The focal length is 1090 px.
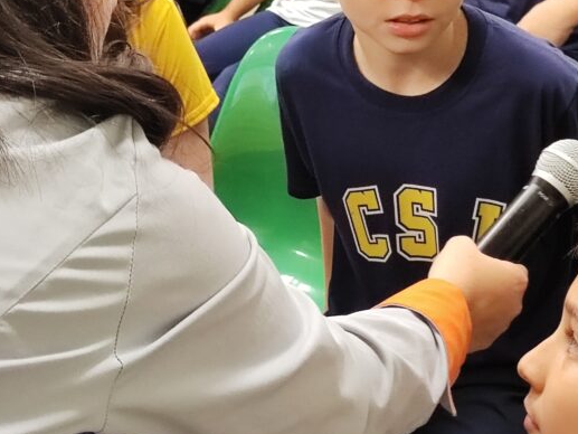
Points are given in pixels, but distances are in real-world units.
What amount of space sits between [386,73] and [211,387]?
659mm

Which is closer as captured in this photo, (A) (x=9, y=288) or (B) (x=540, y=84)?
(A) (x=9, y=288)

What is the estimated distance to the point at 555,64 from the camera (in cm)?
128

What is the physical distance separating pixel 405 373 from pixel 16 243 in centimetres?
36

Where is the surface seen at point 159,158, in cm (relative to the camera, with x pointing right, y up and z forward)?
(-9, 4, 78)

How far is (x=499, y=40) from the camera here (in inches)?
51.4

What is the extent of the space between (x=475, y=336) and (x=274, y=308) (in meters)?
0.35

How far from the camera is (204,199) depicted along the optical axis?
0.77 metres

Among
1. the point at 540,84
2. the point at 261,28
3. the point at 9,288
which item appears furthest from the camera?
the point at 261,28

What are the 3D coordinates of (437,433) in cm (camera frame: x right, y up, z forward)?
(18, -27, 134)

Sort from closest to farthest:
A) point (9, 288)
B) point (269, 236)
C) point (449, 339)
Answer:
point (9, 288) < point (449, 339) < point (269, 236)

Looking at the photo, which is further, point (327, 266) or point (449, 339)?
point (327, 266)

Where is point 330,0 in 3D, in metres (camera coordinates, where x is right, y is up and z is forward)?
(0.09, 0.49, 2.44)

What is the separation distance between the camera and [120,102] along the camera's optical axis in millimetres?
768

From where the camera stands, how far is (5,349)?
0.71 meters

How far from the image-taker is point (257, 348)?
2.63ft

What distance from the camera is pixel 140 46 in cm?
171

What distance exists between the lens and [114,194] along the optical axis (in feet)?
2.37

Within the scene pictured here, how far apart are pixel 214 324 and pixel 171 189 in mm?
99

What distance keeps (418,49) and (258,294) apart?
1.89 feet

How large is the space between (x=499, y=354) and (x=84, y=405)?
0.75 meters

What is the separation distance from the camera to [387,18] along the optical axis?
4.17ft

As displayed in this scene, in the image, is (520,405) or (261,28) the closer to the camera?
(520,405)
